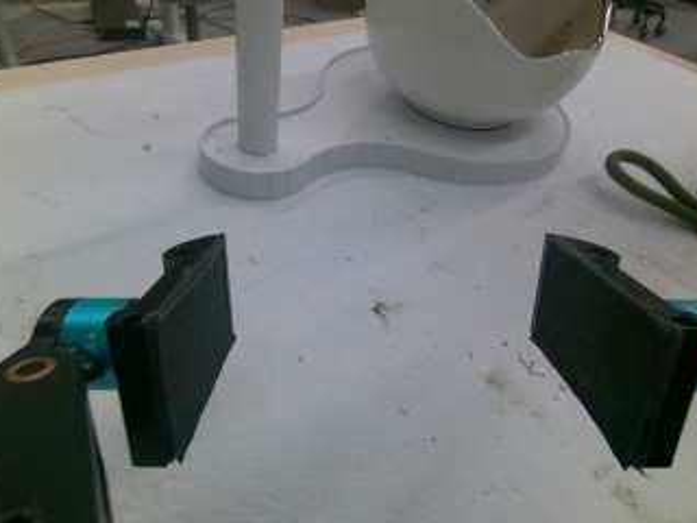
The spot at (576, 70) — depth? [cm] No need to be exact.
Depth: 25cm.

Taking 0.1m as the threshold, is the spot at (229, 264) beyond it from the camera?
Yes.

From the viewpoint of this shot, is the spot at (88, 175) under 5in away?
No.

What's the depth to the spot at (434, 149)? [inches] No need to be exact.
Its depth is about 10in.

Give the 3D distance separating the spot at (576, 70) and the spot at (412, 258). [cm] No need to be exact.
That's roughly 14cm.

